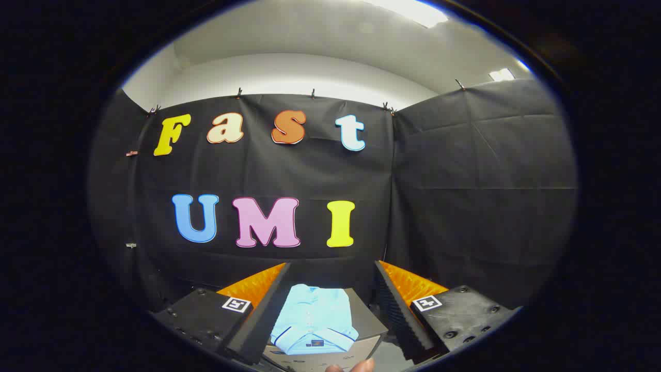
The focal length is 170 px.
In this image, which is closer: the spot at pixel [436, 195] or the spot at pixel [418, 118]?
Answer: the spot at pixel [436, 195]
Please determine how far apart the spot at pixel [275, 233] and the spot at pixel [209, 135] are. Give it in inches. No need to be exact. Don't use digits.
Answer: thirty inches
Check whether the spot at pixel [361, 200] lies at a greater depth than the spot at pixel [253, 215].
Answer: yes
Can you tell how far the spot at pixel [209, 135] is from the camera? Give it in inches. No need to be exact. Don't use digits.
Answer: twenty-nine inches
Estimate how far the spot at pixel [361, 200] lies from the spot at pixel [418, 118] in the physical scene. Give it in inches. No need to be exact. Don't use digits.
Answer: twenty-eight inches
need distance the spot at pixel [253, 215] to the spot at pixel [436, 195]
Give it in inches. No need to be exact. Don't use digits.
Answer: thirty-seven inches
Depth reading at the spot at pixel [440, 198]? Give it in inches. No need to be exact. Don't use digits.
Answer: twenty-nine inches
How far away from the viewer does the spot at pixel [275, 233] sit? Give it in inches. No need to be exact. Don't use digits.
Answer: thirty-two inches
